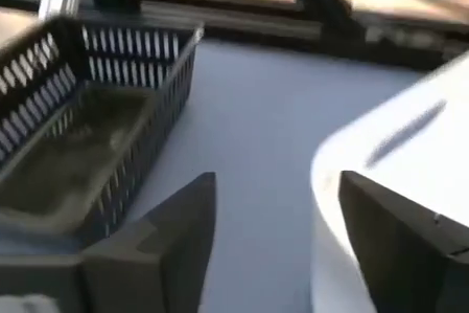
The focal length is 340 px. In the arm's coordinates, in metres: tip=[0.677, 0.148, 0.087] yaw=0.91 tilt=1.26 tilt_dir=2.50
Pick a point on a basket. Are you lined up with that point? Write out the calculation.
Basket: pixel (40, 129)
Going straight down, the gripper lands at: (275, 290)
Error right in the picture ≈ -0.155 m
Error up in the picture ≈ 0.105 m
Picture right, in the arm's axes = (cos(yaw), sin(yaw)) = (cos(0.91), sin(0.91)) = (0.614, 0.790)
Picture up, in the arm's axes = (-sin(yaw), cos(yaw)) = (-0.790, 0.614)
Move = error right × picture right + error up × picture up = -0.155 × (0.614, 0.790) + 0.105 × (-0.790, 0.614) = (-0.178, -0.058) m
Target = tip + move = (0.677, 0.148) + (-0.178, -0.058) = (0.499, 0.090) m
Length of the move = √((-0.178)² + (-0.058)²) = 0.187 m
Lined up (within 0.02 m)? 0.187 ≥ 0.02, so no
